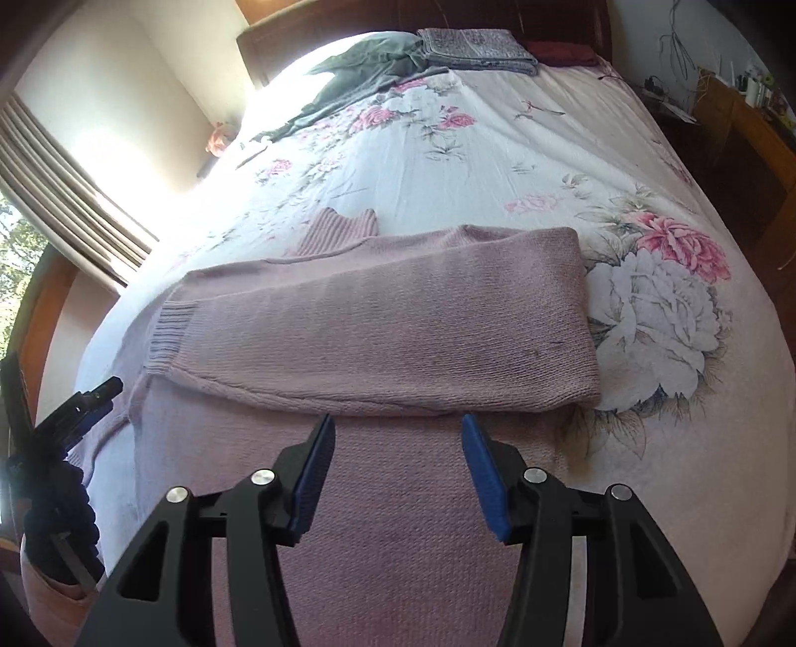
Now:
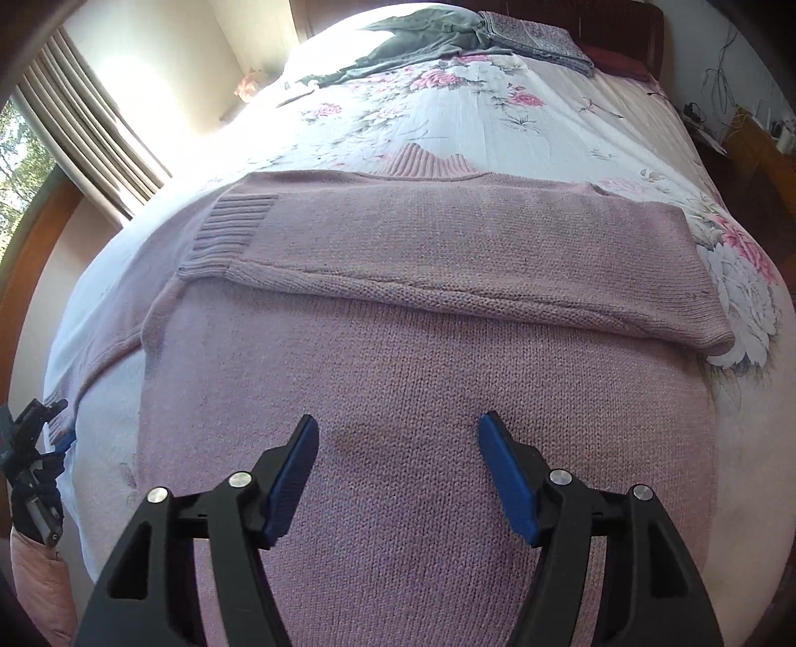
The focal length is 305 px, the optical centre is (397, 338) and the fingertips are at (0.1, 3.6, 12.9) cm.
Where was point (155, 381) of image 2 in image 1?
[141, 466]
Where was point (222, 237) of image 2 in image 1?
[165, 344]
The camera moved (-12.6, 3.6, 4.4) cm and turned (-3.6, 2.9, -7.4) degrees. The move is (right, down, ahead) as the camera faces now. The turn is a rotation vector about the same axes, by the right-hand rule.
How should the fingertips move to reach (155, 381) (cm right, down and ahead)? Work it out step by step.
In image 1: (141, 466)
Lens distortion: too large to triangulate
Depth ≈ 18.6 cm
Right of the camera ≈ -19.4 cm
Down from the camera ≈ 3.5 cm
Offset = (right, down, depth) - fingertips = (-19.4, 3.5, 18.6) - (0.1, 3.6, 12.9) = (-19.5, -0.1, 5.7) cm
If I closed now, would that point be between the fingertips? no
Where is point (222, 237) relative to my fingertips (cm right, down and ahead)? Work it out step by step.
In image 1: (165, 344)
Lens distortion: too large to triangulate
Depth ≈ 20.4 cm
Right of the camera ≈ -13.9 cm
Down from the camera ≈ -8.0 cm
Offset = (right, down, depth) - fingertips = (-13.9, -8.0, 20.4) - (0.1, 3.6, 12.9) = (-14.0, -11.6, 7.5) cm
If I closed now, would that point be between the fingertips? no
